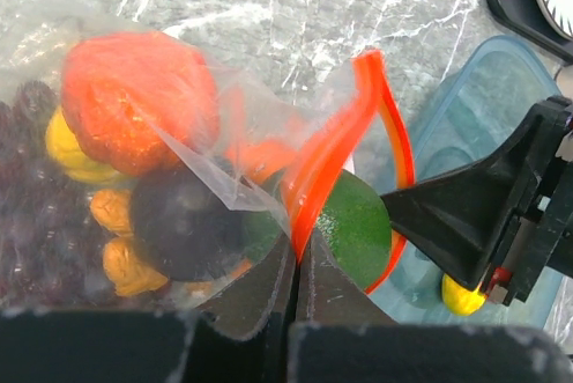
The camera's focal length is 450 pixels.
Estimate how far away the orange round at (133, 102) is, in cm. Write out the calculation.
Actual size ≈ 7.4 cm
Edges: (65, 116), (215, 87)
Size in pixels = sqrt((215 - 65)^2 + (116 - 87)^2) = 153 px
Depth = focal length * actual size / size in pixels = 450 * 7.4 / 153 = 21.8 cm
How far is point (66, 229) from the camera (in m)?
0.235
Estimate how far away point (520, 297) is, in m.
0.211
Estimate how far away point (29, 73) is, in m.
0.261
